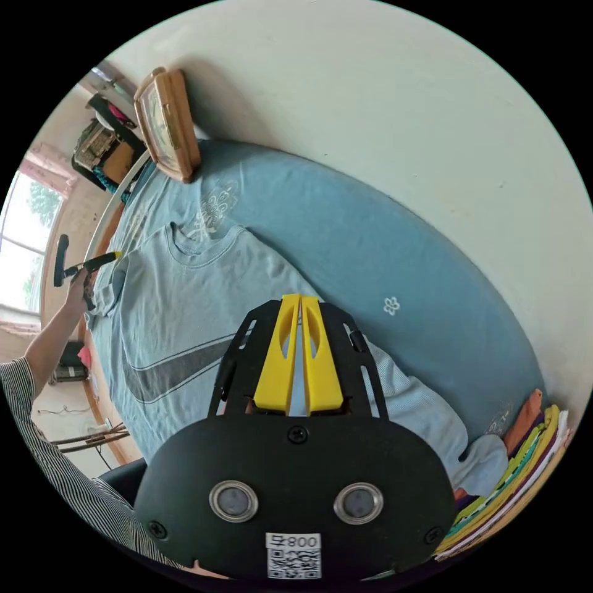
- Looking at this photo, is the surface at (x=222, y=296) or the surface at (x=175, y=204) farther from where the picture was taken?
- The surface at (x=175, y=204), by depth.
- Estimate how far the surface at (x=353, y=161) lies from the surface at (x=222, y=296) in the physical scene.
- The distance is about 35.0 cm.
- What depth would a depth sensor at the camera report for the surface at (x=353, y=161)?
- 24.5 cm or so.
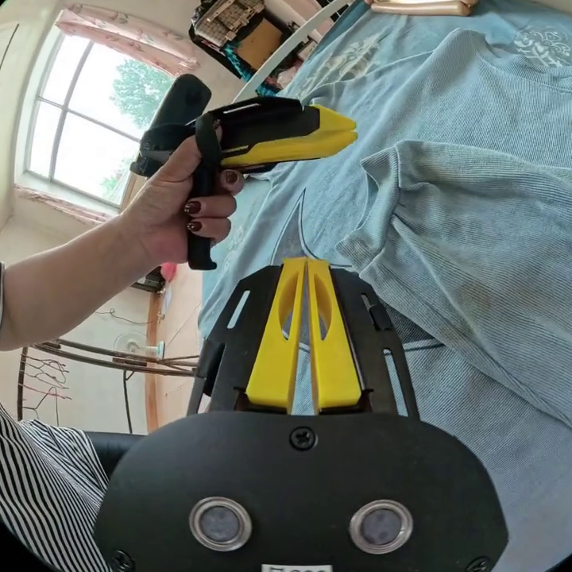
- Looking at this photo, is the surface at (x=166, y=383) or the surface at (x=340, y=166) farther from where the picture was taken?
- The surface at (x=166, y=383), by depth.
- Estimate how far the surface at (x=166, y=383) lies from the surface at (x=376, y=374) in the physical scene.
- The distance is about 345.7 cm.
- What depth would a depth sensor at the camera report for the surface at (x=486, y=229)?
- 14.2 cm or so.
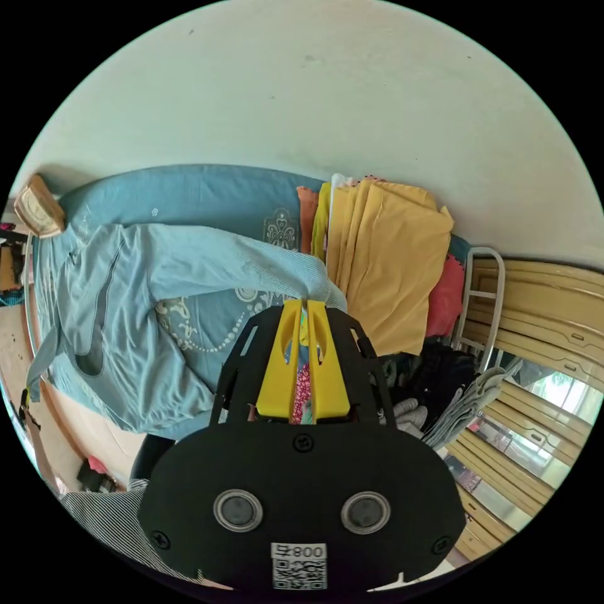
- Estimate how far the surface at (x=341, y=441) lies from the surface at (x=314, y=436) in the physical scene.
- The distance is about 0.9 cm.
- What depth would a depth sensor at the camera report for the surface at (x=341, y=441)?
- 4.5 cm or so.
